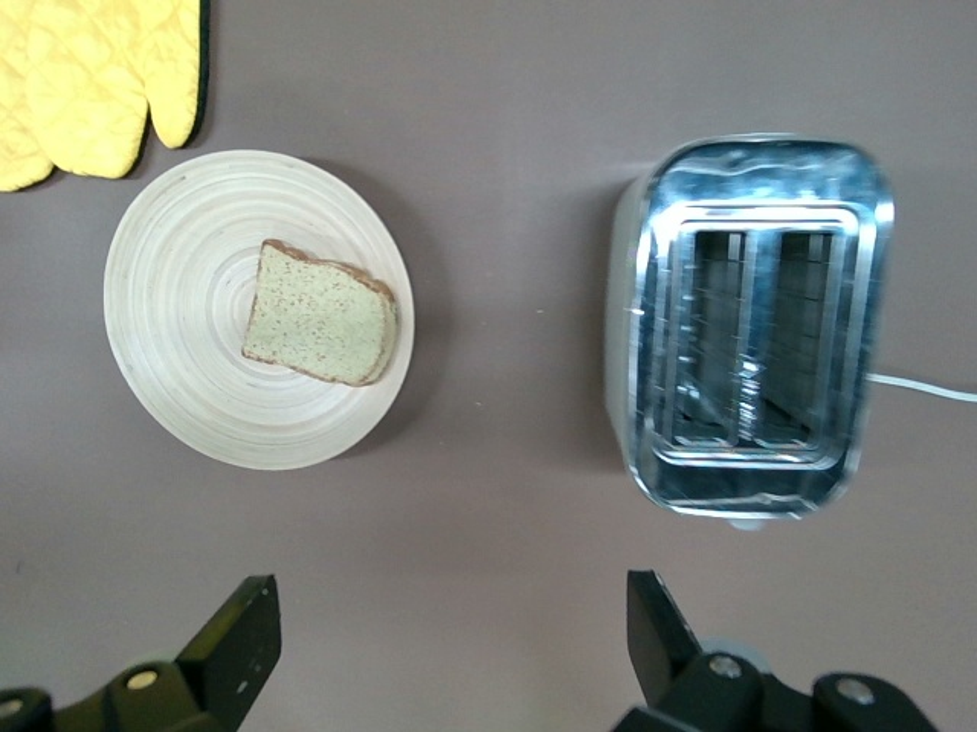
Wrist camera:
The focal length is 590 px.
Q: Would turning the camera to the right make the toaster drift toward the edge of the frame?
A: no
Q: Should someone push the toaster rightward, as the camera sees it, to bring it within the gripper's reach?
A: no
